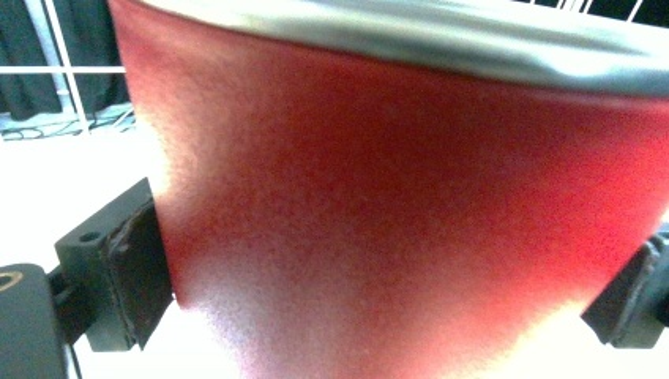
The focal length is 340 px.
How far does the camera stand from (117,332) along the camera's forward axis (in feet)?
0.22

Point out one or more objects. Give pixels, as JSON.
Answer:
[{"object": "red cup", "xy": [395, 212]}]
